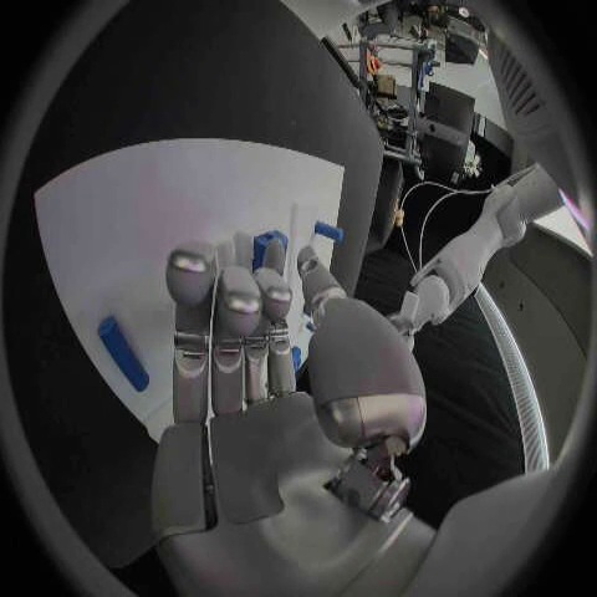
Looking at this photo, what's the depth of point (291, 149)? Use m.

0.165m

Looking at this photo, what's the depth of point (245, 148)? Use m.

0.119m

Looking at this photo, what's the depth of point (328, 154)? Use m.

0.225m

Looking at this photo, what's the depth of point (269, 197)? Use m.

0.160m

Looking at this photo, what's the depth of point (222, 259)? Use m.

0.139m

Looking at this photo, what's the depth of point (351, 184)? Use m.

0.334m

